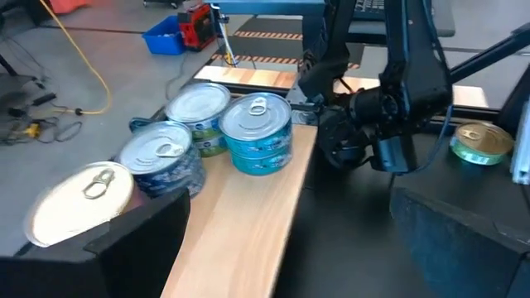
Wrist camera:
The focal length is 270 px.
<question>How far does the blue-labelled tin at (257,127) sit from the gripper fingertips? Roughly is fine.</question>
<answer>around 20 centimeters</answer>
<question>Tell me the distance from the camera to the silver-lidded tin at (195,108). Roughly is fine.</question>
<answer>around 35 centimeters</answer>
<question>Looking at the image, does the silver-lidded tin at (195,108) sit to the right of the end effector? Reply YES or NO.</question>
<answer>NO</answer>
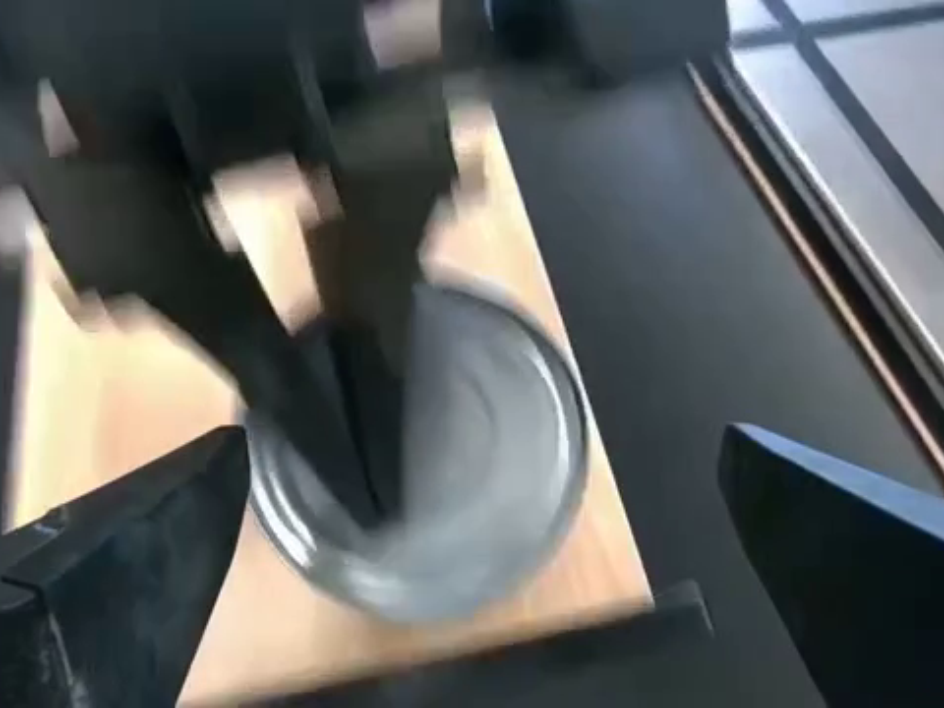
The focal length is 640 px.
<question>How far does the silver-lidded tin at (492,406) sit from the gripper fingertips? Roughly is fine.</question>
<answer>around 7 centimeters</answer>
